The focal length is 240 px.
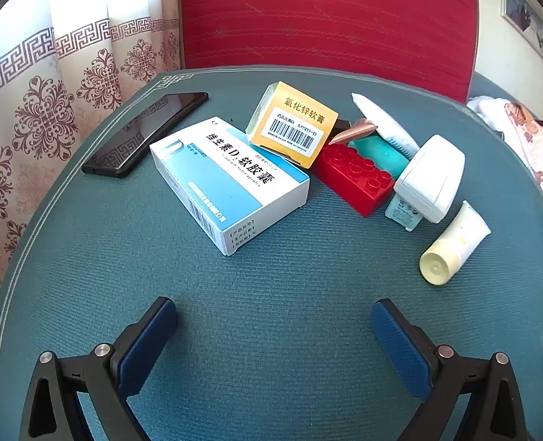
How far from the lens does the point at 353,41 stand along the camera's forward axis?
0.84m

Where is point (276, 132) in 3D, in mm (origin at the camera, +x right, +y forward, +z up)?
(3, 145, 57)

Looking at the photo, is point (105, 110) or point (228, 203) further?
point (105, 110)

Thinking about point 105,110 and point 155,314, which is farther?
point 105,110

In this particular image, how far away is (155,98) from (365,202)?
0.32 metres

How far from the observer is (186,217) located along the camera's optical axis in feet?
0.48

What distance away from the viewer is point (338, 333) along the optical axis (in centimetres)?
10.2

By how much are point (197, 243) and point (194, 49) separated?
1.12 m

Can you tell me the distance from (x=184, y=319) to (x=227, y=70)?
421 mm

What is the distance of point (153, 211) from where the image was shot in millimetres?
149

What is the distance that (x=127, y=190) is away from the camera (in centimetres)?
16.4

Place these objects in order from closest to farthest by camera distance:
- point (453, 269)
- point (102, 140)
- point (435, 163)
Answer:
point (453, 269) → point (435, 163) → point (102, 140)

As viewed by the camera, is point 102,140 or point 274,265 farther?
point 102,140

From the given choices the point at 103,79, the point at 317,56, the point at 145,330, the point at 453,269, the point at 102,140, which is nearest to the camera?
the point at 145,330

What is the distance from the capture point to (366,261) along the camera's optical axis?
12.5 centimetres

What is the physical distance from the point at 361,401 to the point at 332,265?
0.07m

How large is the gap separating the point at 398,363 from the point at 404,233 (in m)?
0.09

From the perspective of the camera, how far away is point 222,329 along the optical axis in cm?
10.4

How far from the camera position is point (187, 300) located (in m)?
0.11

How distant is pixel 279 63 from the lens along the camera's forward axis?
92.2cm

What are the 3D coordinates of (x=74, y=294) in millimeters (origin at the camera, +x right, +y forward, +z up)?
(-130, 109, -46)

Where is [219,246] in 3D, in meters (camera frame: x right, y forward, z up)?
(-0.028, 0.127, -0.014)

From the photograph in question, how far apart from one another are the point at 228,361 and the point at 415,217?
137 millimetres
